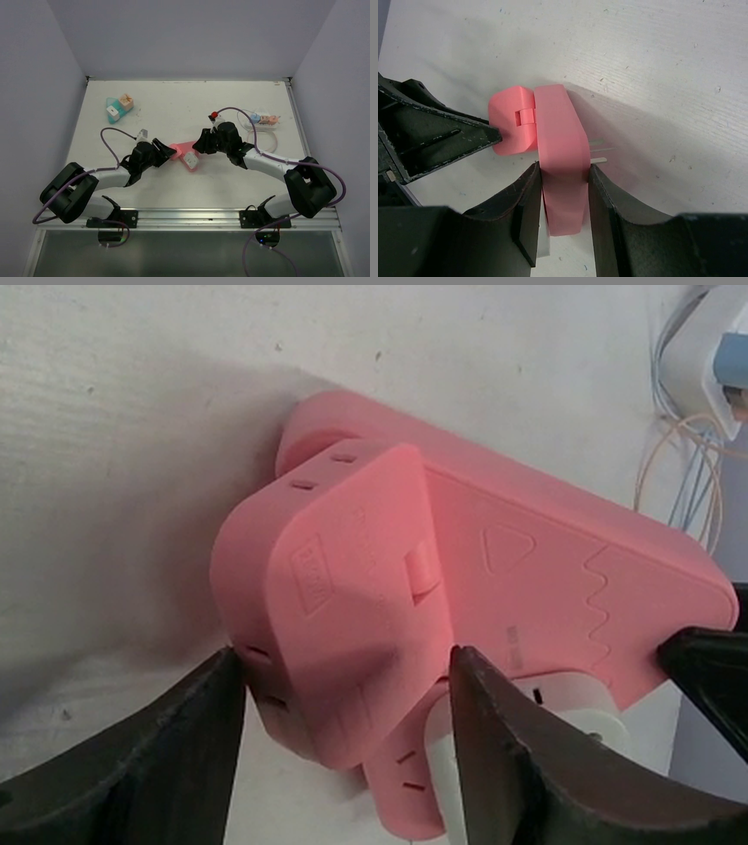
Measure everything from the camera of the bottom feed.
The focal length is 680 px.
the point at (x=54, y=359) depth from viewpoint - 135 millimetres.
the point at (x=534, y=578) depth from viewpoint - 174 millimetres.
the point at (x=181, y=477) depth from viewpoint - 164 millimetres.
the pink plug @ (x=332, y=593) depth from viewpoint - 137 millimetres.
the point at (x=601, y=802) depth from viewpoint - 68 millimetres.
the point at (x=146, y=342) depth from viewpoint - 151 millimetres.
